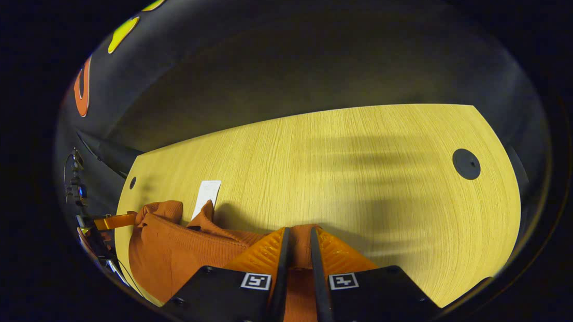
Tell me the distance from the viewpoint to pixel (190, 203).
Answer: 10.1 in
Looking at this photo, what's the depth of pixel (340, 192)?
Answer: 7.4 in
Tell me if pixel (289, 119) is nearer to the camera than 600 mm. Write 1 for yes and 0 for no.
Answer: 1
